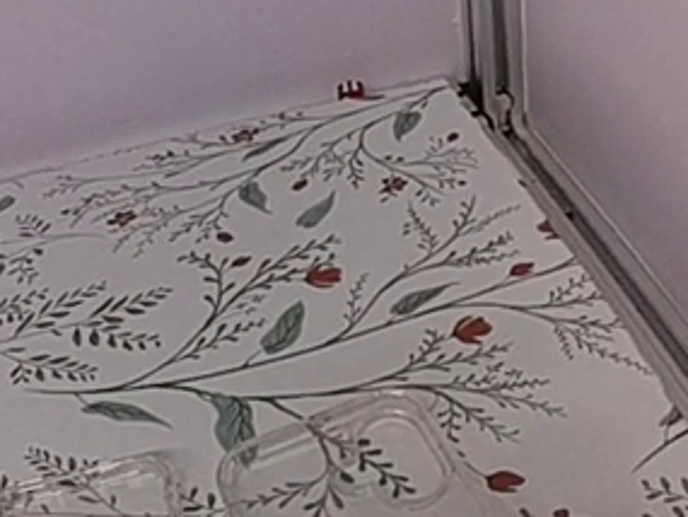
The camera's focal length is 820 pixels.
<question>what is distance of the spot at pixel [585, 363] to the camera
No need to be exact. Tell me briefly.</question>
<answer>Roughly 12 inches.</answer>
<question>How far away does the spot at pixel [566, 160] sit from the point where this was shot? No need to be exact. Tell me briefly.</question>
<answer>About 18 inches from the camera.</answer>
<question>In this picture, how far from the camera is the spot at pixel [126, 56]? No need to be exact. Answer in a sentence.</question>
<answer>The spot at pixel [126, 56] sits about 19 inches away.</answer>
